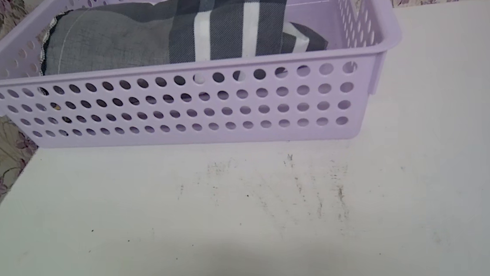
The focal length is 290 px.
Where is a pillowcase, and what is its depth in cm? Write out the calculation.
Pixel: (170, 29)
Edges: (45, 38), (284, 16)
Size in the image = √((284 - 45)² + (38 - 16)²) = 240 px
Actual size ≈ 21.4 cm
Depth = focal length × actual size / size in the image = 290 × 21.4 / 240 = 25.9 cm
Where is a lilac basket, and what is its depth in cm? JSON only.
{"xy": [179, 111], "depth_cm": 23.5}
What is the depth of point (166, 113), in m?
0.238
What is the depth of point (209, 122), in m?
0.239
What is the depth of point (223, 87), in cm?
21.0
